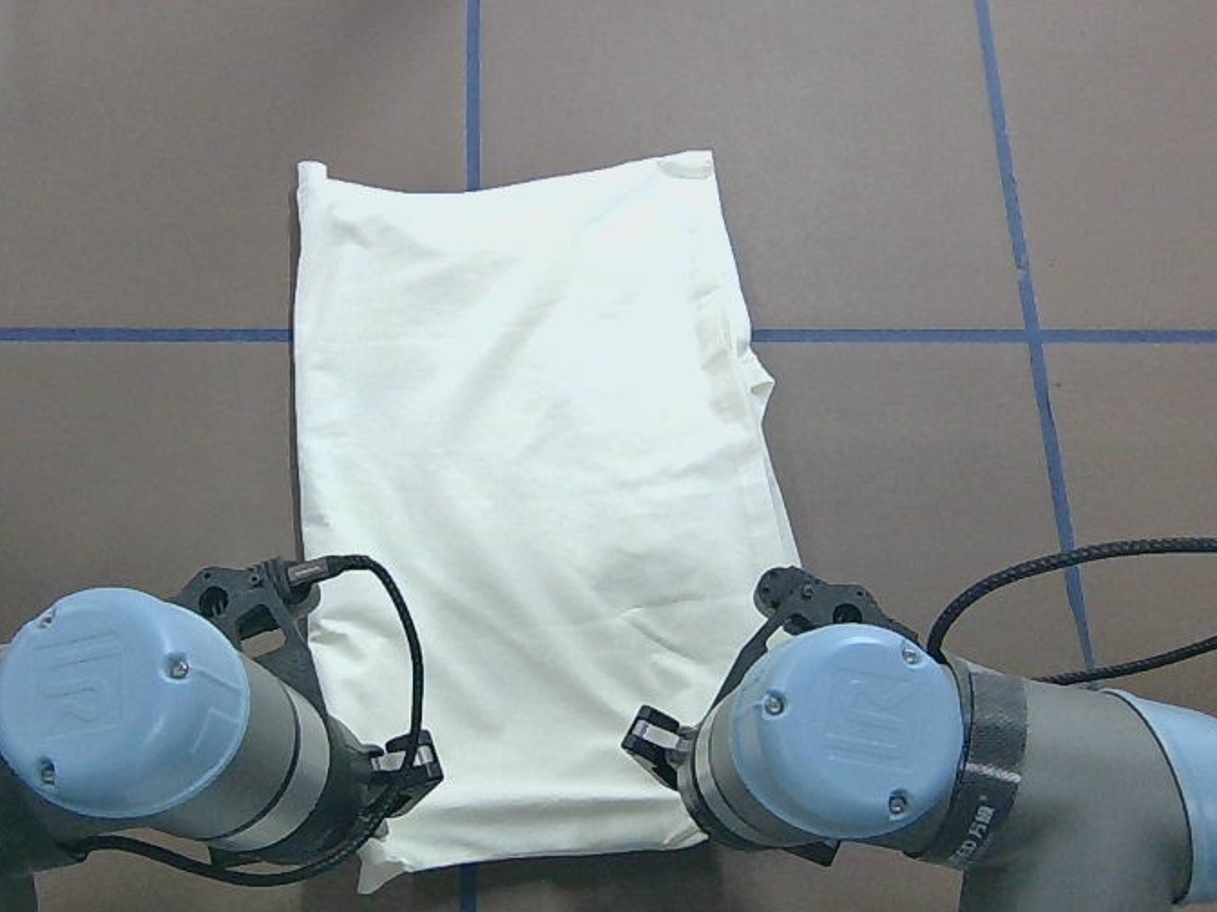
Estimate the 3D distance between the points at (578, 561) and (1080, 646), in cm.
33.0
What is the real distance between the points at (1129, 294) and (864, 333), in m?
0.198
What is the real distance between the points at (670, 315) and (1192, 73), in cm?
46.8
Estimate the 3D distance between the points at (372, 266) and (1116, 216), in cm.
55.0
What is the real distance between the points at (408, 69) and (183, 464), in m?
0.361
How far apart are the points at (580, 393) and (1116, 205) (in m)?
0.431
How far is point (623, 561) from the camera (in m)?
0.837
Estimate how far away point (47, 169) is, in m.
0.942
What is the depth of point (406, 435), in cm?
85.8
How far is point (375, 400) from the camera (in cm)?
86.6
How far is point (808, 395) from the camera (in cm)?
88.8
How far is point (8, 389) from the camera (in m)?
0.880
